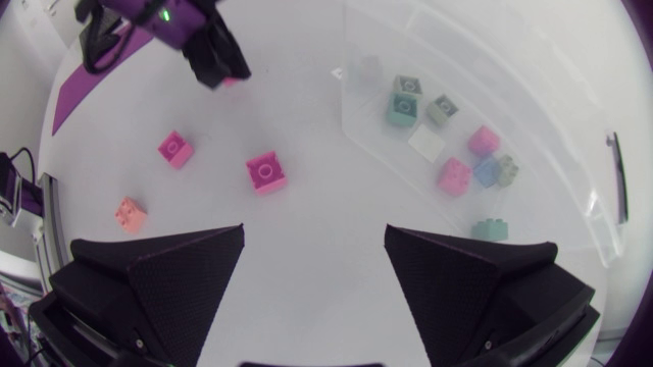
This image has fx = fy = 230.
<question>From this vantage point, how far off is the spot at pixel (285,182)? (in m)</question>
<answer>around 0.217 meters</answer>
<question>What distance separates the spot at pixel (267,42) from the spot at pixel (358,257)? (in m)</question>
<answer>around 0.327 meters</answer>
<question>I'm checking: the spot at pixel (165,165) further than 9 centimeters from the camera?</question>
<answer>yes</answer>
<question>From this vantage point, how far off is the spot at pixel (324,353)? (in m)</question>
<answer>around 0.170 meters</answer>
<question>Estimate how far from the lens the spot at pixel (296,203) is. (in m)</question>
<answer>around 0.225 meters</answer>
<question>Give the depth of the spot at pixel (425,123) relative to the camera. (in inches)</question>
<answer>around 5.8 inches</answer>
